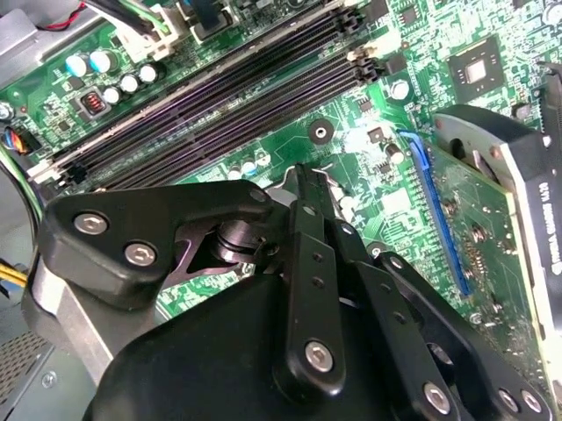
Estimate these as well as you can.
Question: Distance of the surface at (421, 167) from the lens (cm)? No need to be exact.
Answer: 16 cm.

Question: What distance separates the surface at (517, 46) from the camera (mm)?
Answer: 148 mm.

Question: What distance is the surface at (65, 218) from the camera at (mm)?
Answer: 70 mm.

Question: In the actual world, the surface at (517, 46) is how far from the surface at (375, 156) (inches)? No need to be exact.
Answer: 3 in.

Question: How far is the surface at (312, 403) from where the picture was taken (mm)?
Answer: 61 mm.

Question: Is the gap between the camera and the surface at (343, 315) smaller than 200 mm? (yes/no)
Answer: Yes.

